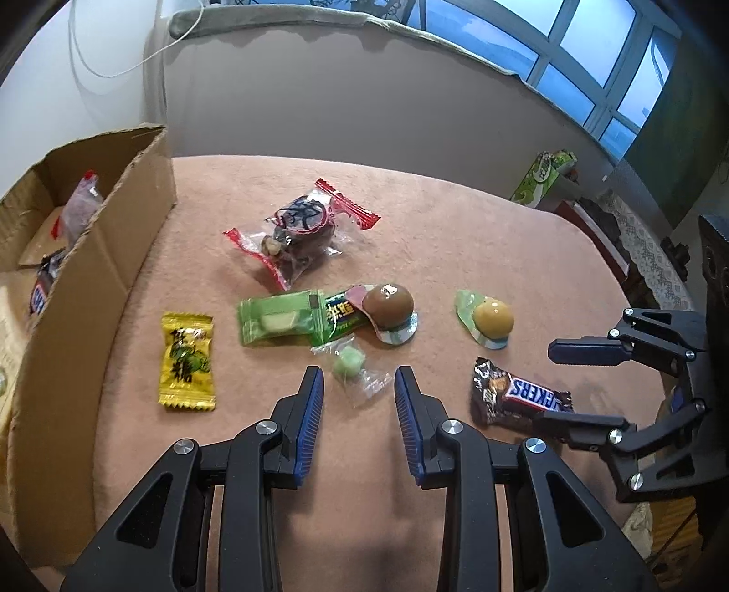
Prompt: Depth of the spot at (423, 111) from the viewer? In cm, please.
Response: About 56.9 centimetres

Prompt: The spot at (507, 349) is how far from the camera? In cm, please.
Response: About 17.7 centimetres

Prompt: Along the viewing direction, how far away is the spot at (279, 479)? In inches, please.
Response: About 2.6 inches

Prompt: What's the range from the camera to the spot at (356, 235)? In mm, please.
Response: About 200 millimetres

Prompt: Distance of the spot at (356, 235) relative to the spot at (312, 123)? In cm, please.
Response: About 53.4 centimetres

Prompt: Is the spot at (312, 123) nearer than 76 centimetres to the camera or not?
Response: Yes

